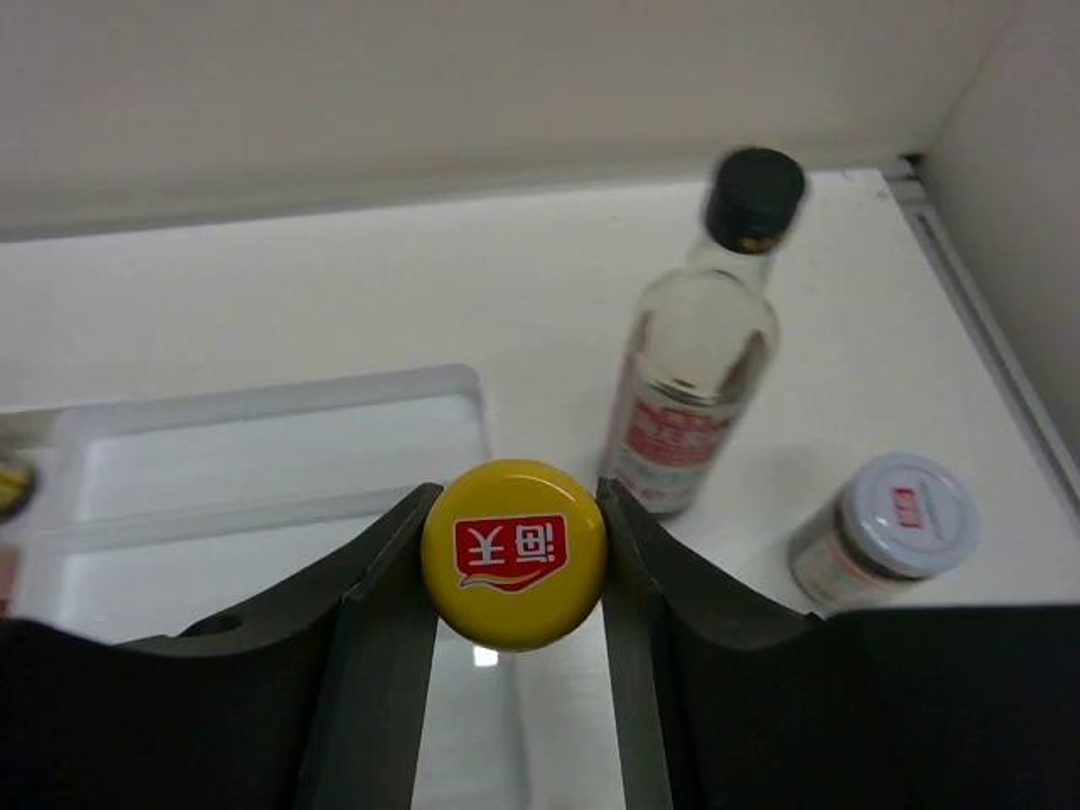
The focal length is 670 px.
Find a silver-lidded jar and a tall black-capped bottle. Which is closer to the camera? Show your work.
Silver-lidded jar: at (886, 527), depth ≈ 31.8 cm
Tall black-capped bottle: at (701, 363), depth ≈ 27.5 cm
Compare the depths: 27.5 < 31.8
Answer: tall black-capped bottle
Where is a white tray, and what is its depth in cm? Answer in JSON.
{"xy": [253, 456], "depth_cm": 43.3}
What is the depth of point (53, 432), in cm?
40.2
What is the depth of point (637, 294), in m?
0.509
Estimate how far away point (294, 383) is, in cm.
42.3
